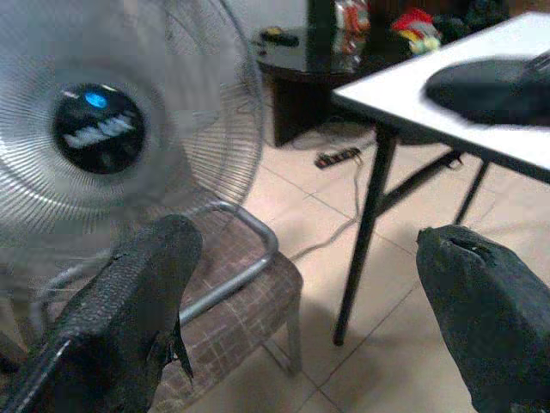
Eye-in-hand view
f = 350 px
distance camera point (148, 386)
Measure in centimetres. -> 7.1 centimetres
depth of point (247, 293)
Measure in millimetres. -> 524 millimetres
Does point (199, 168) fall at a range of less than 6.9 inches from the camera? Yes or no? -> No
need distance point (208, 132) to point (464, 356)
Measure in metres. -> 0.325 metres
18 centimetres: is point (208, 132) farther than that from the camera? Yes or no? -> Yes
